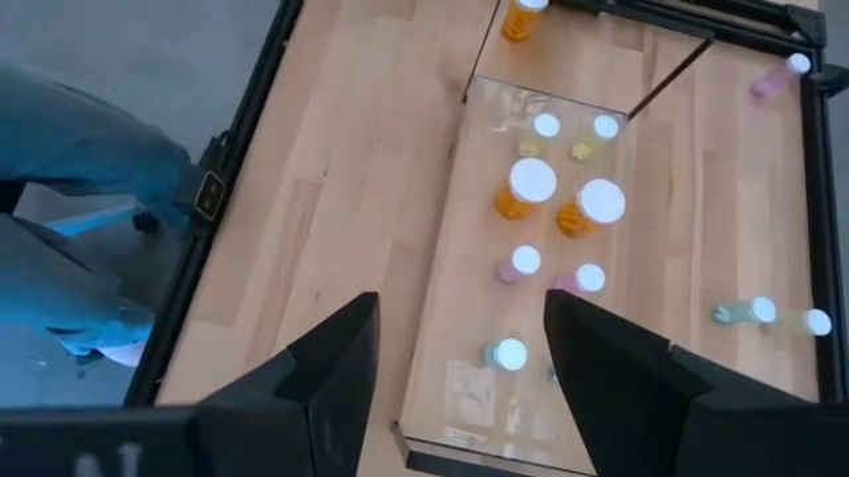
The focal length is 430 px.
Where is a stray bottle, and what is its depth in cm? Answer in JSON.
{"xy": [597, 207], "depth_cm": 40.7}
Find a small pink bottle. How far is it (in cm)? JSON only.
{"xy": [779, 78], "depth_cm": 57.5}
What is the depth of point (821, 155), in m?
0.565
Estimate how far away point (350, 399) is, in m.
0.083
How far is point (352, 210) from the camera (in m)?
0.498
